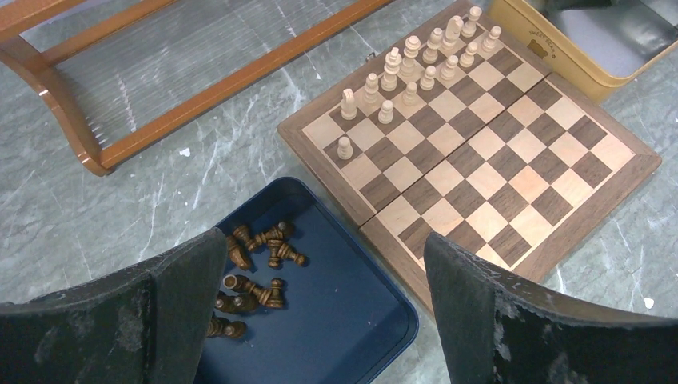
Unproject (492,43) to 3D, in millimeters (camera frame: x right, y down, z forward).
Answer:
(176, -172, 391)

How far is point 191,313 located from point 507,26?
0.463 metres

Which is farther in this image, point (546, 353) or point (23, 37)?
point (23, 37)

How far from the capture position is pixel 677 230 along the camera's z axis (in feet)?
1.158

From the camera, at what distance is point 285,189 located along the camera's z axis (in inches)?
13.51

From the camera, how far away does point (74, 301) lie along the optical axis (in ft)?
0.229

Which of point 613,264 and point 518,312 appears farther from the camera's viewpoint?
point 613,264

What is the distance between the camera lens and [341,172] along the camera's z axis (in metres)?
0.356

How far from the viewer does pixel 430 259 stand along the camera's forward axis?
13.5cm

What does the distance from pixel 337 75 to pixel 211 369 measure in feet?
1.137

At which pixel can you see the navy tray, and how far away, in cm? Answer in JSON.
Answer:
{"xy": [359, 319], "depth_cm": 33.1}

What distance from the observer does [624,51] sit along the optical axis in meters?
0.422

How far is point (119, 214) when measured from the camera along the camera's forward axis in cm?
37.4

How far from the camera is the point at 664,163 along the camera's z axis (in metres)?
0.377

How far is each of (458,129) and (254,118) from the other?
232 millimetres

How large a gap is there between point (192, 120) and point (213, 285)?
0.328 metres

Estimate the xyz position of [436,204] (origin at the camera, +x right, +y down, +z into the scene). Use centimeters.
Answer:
(9.8, 1.0, 34.2)

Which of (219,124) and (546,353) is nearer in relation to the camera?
(546,353)
